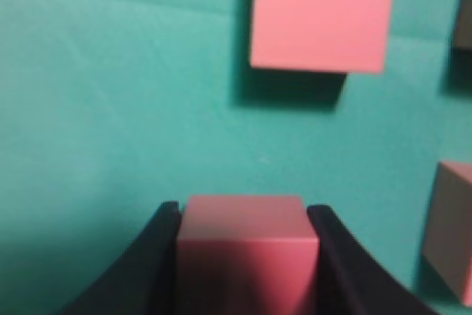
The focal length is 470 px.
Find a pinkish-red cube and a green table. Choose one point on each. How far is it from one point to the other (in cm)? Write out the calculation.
Pinkish-red cube: at (245, 255), depth ≈ 10.1 cm
Green table: at (82, 77), depth ≈ 13.7 cm
Difference across the image ≈ 6.1 cm
Depth difference = 13.7 - 10.1 = 3.6 cm
Straight-line distance = √(difference across the image² + depth difference²) = √(6.1² + 3.6²) = 7.1 cm
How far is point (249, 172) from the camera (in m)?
0.143
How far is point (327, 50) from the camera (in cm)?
10.5
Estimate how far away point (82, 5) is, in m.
0.132
